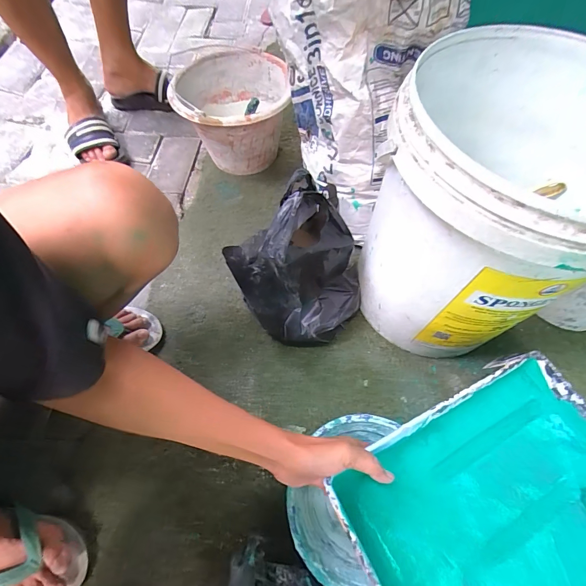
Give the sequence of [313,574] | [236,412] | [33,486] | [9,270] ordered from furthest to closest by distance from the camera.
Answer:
[33,486] > [313,574] > [236,412] > [9,270]

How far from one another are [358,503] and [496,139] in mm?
539

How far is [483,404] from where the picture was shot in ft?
1.44

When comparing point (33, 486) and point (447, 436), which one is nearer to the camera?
point (447, 436)

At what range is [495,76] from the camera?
44.4 cm

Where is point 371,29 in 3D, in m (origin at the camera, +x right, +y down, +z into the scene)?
(0.096, -0.322, 0.415)

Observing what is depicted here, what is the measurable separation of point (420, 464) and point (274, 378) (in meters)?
0.25

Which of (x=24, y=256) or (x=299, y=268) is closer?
(x=24, y=256)

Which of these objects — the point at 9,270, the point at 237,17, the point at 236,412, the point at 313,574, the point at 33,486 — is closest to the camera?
the point at 9,270

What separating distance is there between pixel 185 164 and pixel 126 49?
0.928 feet

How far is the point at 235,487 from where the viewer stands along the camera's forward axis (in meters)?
0.48

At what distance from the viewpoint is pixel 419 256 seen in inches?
16.03

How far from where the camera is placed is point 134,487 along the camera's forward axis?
48.6 centimetres

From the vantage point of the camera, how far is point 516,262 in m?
0.32

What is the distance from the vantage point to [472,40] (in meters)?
0.40

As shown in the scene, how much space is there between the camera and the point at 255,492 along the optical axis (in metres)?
0.48

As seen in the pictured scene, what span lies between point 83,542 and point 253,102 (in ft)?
2.41

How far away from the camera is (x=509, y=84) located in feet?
1.49

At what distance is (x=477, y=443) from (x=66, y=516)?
1.840ft

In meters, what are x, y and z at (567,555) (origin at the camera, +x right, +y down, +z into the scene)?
(0.292, 0.279, 0.361)

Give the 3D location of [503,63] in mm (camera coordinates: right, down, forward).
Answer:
(267, -292, 432)

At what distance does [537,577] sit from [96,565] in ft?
1.70
